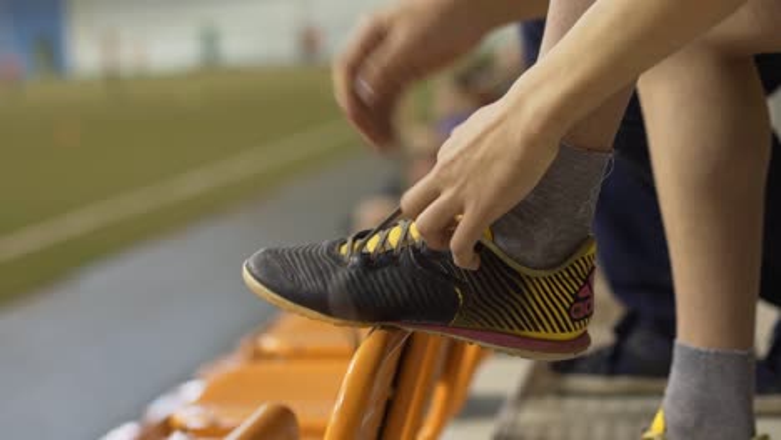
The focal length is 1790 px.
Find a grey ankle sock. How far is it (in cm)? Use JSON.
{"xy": [554, 210], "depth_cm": 135.0}
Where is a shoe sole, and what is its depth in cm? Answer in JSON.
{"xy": [443, 330], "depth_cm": 137.4}
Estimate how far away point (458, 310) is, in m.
1.363
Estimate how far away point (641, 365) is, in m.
2.026
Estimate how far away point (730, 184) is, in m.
1.427
